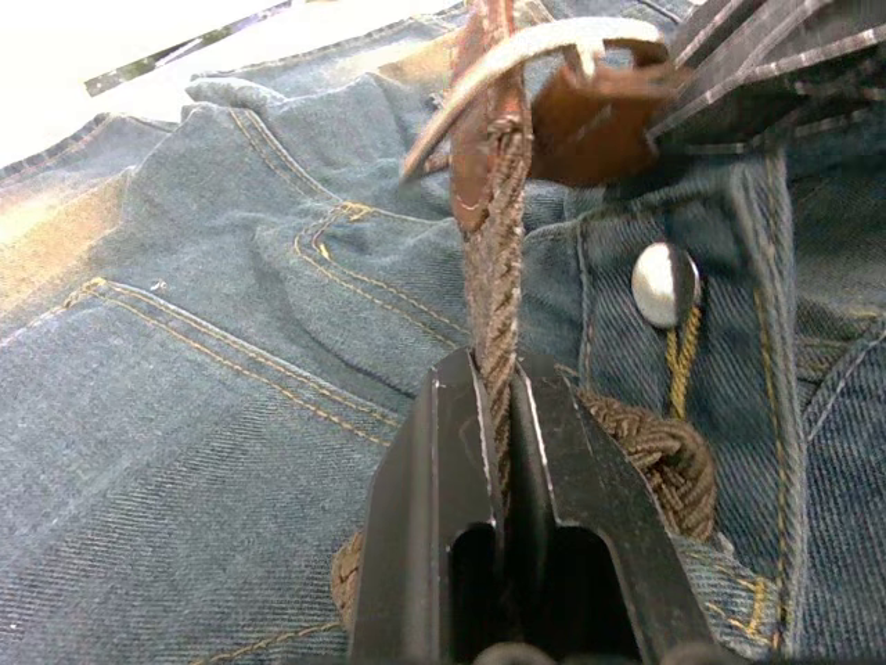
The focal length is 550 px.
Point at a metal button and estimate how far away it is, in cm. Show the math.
Location: (665, 284)
Edge pixels: (638, 258), (690, 310)
Apparent span = √((690 - 638)² + (310 - 258)²) = 74 px
True span ≈ 1.6 cm
Distance = focal length · true span / apparent span = 550 · 1.6 / 74 = 11.9 cm
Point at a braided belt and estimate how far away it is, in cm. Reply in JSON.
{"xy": [661, 452], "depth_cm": 9.8}
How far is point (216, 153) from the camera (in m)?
0.261
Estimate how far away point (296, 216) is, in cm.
22.0
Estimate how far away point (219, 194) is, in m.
0.246
